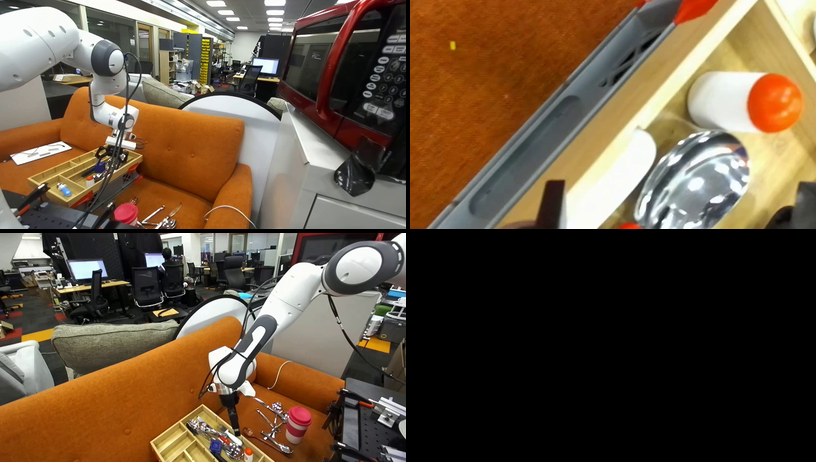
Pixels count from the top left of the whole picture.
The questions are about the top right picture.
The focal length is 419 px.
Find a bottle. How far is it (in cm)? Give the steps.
Position in the image: (721, 101)
Endpoints: (687, 100), (803, 104)
Apparent size = sqrt((803 - 687)^2 + (104 - 100)^2) = 116 px
True size: about 6.4 cm
Distance from the camera = focal length * true size / apparent size = 419 * 6.4 / 116 = 23.1 cm
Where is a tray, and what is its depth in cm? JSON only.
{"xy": [647, 86], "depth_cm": 21.0}
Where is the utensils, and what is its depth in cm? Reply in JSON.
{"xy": [699, 189], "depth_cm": 23.0}
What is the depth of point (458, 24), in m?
0.302
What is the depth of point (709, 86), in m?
0.231
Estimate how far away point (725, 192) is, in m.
0.235
